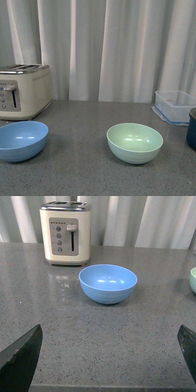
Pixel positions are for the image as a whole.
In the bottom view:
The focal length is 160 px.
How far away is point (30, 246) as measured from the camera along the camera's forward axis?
28.91 inches

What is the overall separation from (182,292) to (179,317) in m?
0.121

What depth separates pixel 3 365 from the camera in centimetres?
6.4

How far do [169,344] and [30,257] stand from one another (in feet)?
1.820

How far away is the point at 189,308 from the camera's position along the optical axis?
0.381 m

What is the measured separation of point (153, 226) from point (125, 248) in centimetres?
15.9

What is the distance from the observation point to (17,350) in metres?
0.073

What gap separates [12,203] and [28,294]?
0.531 metres

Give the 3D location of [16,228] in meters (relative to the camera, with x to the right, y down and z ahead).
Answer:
(-0.387, -0.307, 0.757)

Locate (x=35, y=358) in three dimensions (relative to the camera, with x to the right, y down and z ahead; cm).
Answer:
(-3.5, 3.5, 8.8)

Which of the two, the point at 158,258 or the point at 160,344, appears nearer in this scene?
the point at 160,344

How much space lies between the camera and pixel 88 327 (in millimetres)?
309

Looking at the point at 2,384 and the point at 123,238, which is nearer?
the point at 2,384

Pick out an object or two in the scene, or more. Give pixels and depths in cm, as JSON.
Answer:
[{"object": "blue bowl", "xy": [108, 283], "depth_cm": 44.7}]

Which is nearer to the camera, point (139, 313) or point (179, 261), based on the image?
point (139, 313)

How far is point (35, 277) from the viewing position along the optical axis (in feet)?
1.554

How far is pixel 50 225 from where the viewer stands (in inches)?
18.23

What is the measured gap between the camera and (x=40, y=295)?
39.4cm
